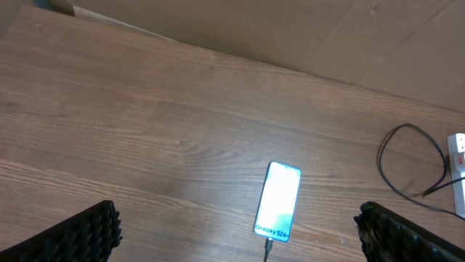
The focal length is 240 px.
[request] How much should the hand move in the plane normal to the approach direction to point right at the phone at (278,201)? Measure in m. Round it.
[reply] You'd move 0.10 m to the right and 0.29 m down.
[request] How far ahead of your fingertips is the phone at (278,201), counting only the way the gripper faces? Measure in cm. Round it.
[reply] Close to 32 cm.
